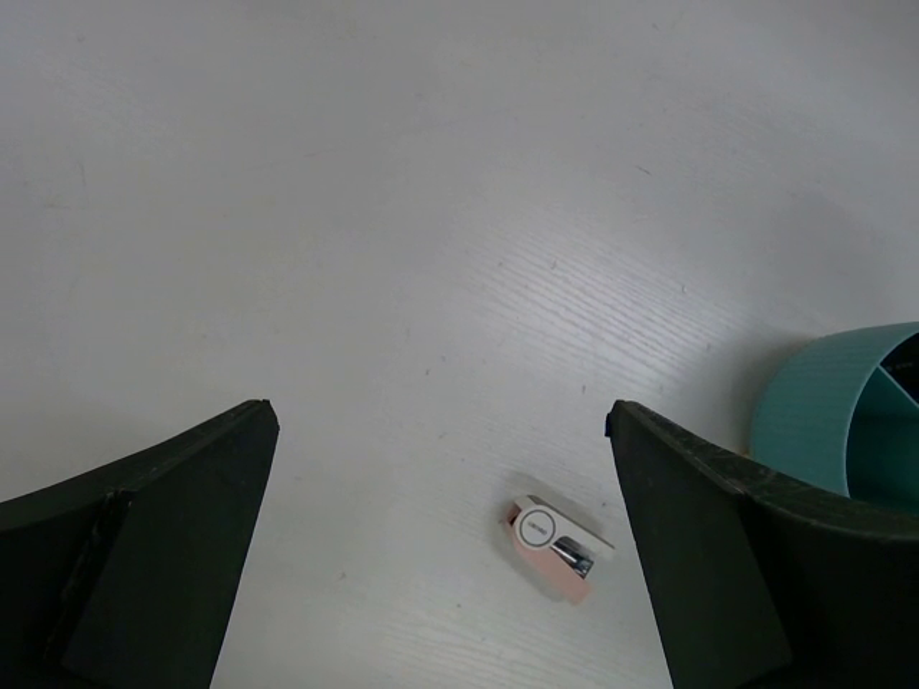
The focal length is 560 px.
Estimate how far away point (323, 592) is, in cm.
32.2
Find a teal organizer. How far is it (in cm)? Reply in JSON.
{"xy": [834, 419], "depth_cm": 28.6}
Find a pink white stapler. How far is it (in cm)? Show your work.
Location: (563, 551)
Opposite edges: (537, 569), (569, 520)
Size in pixels = √((569 - 537)² + (569 - 520)²) = 59 px
Physical size ≈ 3.4 cm
Depth = focal length · physical size / size in pixels = 560 · 3.4 / 59 = 32.3 cm
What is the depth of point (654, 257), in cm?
36.1
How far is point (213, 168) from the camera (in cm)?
32.5
